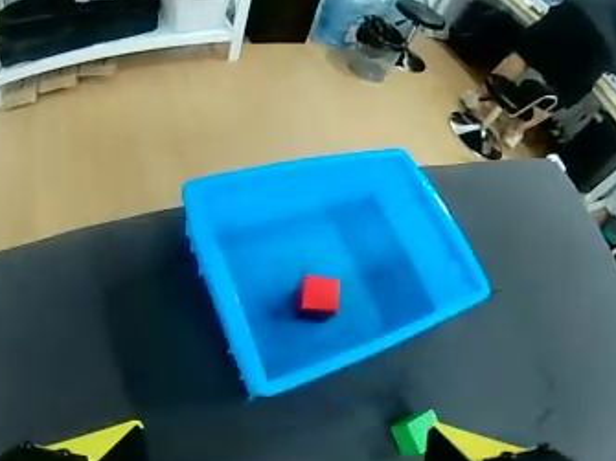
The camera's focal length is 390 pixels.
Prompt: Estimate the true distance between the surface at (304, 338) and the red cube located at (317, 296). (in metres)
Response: approximately 0.04 meters

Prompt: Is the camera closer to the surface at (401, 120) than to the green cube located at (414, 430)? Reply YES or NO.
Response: NO

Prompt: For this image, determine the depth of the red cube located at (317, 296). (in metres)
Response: approximately 0.30 meters

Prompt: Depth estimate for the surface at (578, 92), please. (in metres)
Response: approximately 1.43 meters

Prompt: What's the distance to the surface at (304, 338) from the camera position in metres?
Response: approximately 0.31 meters

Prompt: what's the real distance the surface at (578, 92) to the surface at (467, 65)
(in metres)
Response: approximately 1.19 meters

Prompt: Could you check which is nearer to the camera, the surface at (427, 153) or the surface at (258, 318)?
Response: the surface at (258, 318)

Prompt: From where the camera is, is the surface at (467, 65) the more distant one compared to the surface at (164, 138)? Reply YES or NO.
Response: YES

